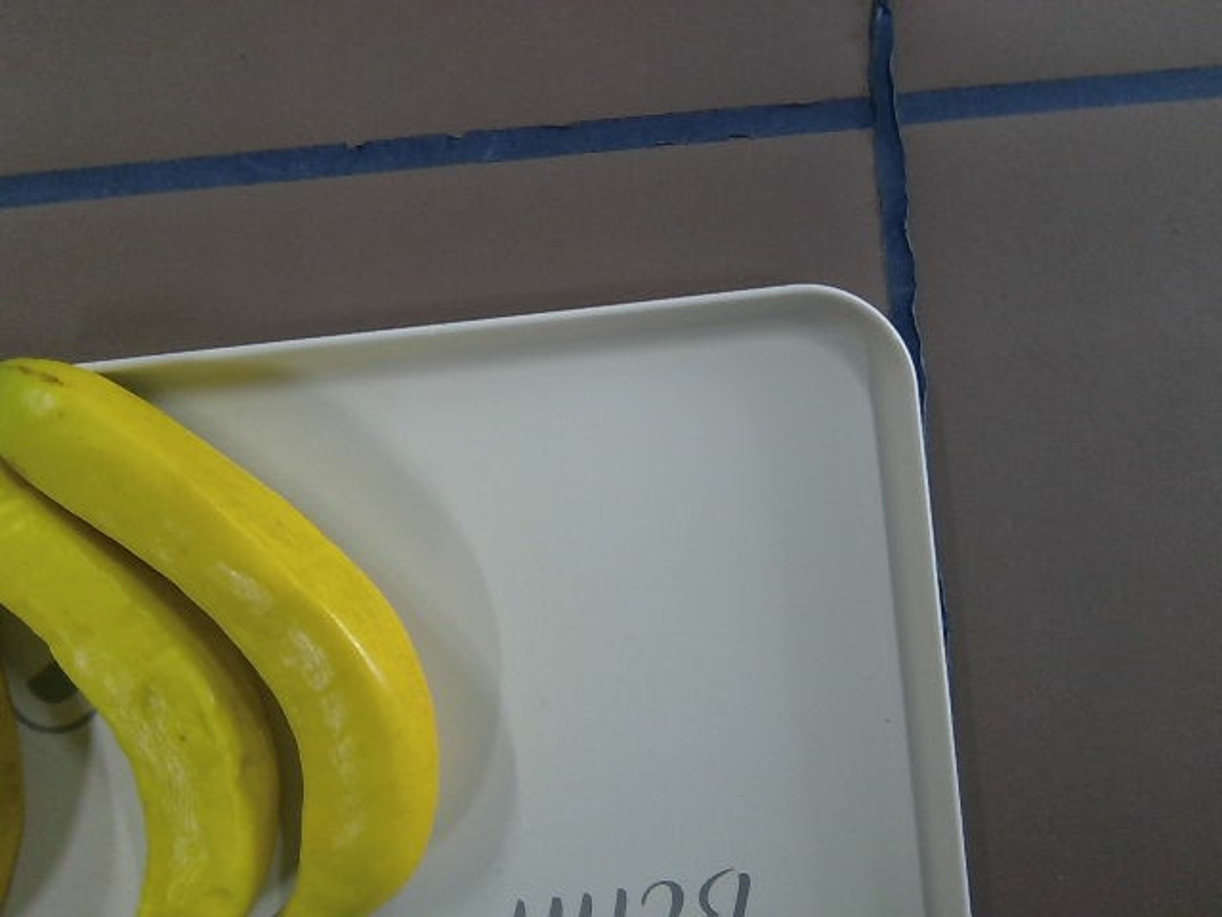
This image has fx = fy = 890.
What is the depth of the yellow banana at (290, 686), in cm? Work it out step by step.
Actual size ~ 16.8 cm
Opposite edges: (100, 374), (407, 876)
Size in pixels = sqrt((407 - 100)**2 + (876 - 374)**2) = 588 px
Distance from the camera = focal length * actual size / size in pixels = 890 * 16.8 / 588 = 25.4 cm
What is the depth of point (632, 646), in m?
0.282
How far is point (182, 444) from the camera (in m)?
0.248
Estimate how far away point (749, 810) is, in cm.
28.4
